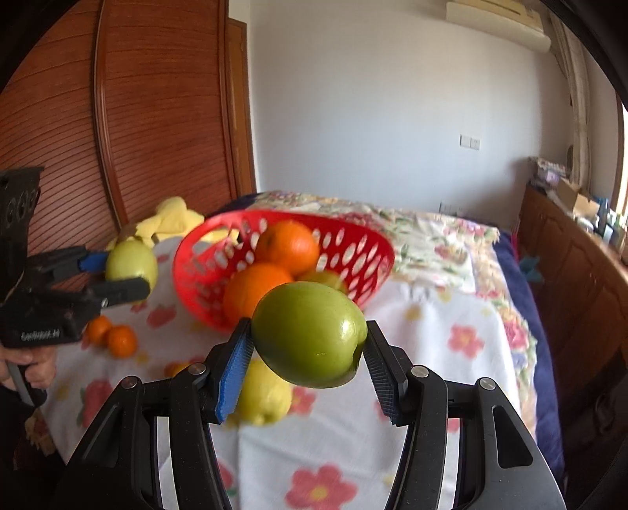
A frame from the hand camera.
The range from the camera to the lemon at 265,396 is 6.5 inches.
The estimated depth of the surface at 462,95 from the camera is 47.2 inches.
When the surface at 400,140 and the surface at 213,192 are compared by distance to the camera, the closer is the surface at 213,192.
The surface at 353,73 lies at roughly 57.4 inches from the camera.
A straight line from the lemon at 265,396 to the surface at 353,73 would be 81.6 inches long.
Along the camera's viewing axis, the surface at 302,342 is 3.5 inches out.
